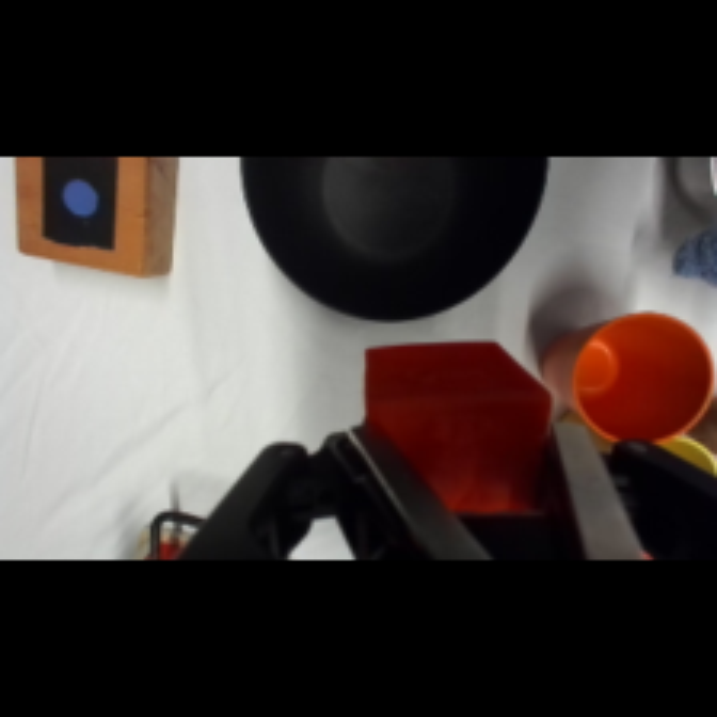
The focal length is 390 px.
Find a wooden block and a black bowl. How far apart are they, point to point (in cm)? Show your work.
Wooden block: at (97, 212), depth ≈ 25.7 cm
Black bowl: at (366, 238), depth ≈ 29.1 cm
Offset across the image ≈ 17.9 cm
Depth offset = 29.1 − 25.7 = 3.4 cm
Distance = √(offset across the image² + depth offset²) = √(17.9² + 3.4²) = 18.2 cm
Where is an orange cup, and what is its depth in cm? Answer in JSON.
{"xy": [641, 376], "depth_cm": 28.1}
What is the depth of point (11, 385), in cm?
33.0
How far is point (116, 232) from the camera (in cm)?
26.0
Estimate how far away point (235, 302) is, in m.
0.309
